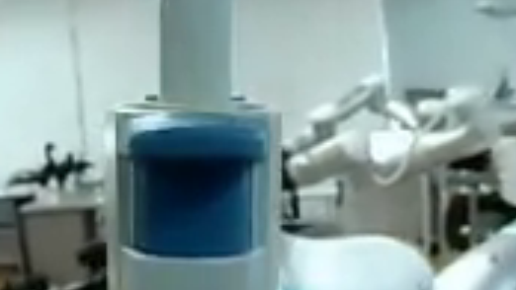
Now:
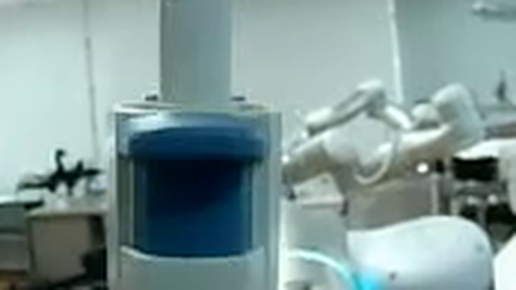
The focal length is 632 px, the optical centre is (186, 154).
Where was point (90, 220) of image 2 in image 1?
[83, 215]
